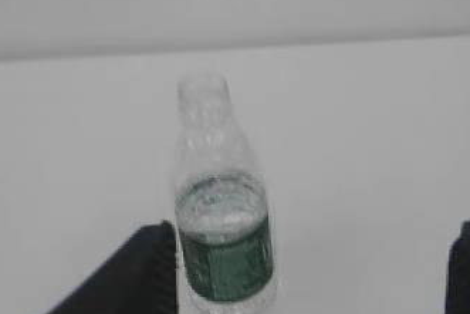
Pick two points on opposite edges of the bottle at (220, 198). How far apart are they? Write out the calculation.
True size ≈ 5.5 cm
Endpoints: (175, 204), (264, 194)
Size in pixels = √((264 - 175)² + (204 - 194)²) = 90 px
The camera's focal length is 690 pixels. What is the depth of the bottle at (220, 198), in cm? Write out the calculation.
Distance = focal length × true size / size in pixels = 690 × 5.5 / 90 = 42.2 cm
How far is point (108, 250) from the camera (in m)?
0.52
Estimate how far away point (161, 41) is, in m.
0.77
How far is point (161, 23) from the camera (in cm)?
75.2
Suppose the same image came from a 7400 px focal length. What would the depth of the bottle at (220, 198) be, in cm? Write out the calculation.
Distance = focal length × true size / size in pixels = 7400 × 5.5 / 90 = 452.2 cm
